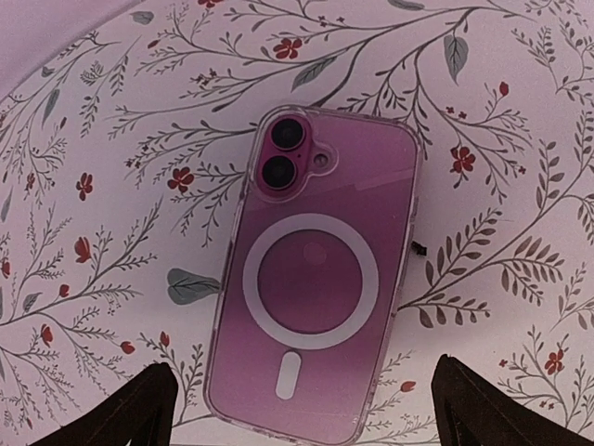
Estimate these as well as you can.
the pink phone seen at [318, 248] in-plane gripper correction - right by 0.007 m, up by 0.022 m
fingertip plane to the pink phone seen at [318, 248] - 0.049 m
